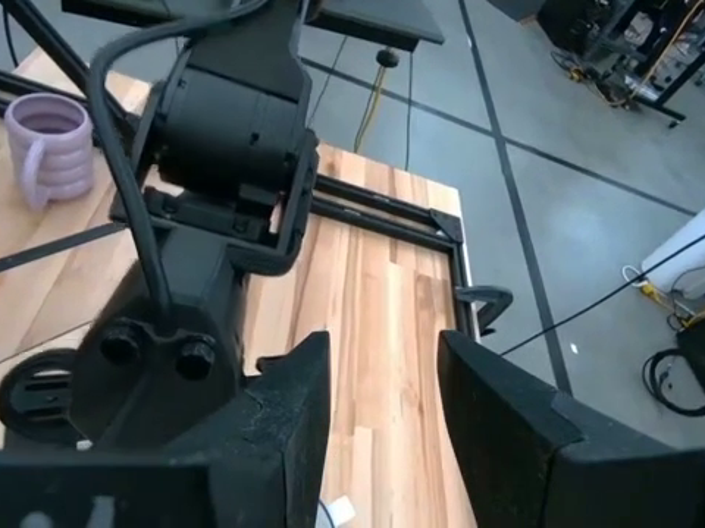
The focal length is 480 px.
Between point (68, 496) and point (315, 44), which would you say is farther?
point (315, 44)

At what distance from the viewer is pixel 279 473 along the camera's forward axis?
0.06 metres

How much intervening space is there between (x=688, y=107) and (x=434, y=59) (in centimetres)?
325.3

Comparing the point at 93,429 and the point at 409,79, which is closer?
the point at 93,429

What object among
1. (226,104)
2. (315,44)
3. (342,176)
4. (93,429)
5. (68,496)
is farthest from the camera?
(315,44)

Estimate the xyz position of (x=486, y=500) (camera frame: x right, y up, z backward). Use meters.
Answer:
(0.023, -0.041, -0.081)

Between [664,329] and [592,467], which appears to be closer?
[592,467]

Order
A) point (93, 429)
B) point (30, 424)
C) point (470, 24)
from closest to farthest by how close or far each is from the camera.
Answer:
point (93, 429), point (30, 424), point (470, 24)

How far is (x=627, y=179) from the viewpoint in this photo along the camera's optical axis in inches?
136.15

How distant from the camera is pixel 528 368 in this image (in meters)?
1.93

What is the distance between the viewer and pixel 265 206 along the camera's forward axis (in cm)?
22.6

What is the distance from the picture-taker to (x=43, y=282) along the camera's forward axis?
524 mm

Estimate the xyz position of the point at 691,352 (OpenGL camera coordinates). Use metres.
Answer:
(1.548, -0.406, -2.167)

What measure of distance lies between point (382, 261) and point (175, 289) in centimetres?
58.8

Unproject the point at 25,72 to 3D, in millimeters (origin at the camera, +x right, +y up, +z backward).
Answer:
(-487, 286, -693)

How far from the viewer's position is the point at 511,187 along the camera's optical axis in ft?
9.19

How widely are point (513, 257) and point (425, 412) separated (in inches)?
75.52

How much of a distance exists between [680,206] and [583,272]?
162.2 cm

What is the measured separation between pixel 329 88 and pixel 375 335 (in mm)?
2360

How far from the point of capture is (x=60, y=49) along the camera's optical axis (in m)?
0.57

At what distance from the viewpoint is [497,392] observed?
7.5 cm

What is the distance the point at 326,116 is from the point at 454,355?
8.471 feet

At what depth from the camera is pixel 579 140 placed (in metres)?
3.59
